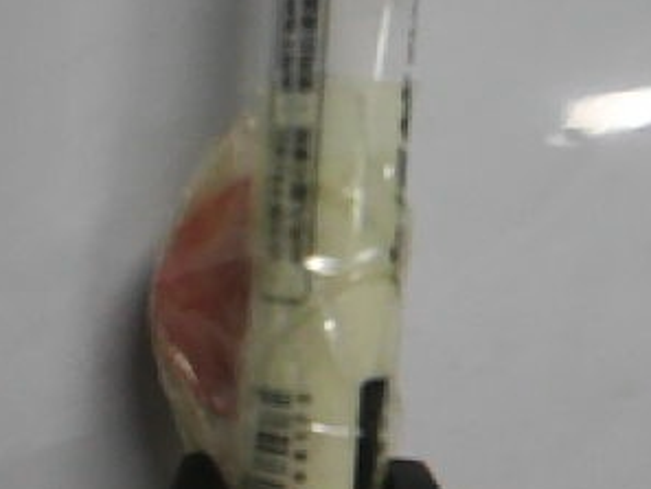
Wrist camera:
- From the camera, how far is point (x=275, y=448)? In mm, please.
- Depth: 100 mm.
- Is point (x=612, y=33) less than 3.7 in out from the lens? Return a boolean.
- false
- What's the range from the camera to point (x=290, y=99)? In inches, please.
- Close to 4.0 in.
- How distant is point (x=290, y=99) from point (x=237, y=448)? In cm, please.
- 3.4 cm or so.
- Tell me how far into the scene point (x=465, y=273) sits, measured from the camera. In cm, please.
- The depth is 14.9 cm.
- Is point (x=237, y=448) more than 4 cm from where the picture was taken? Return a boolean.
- true
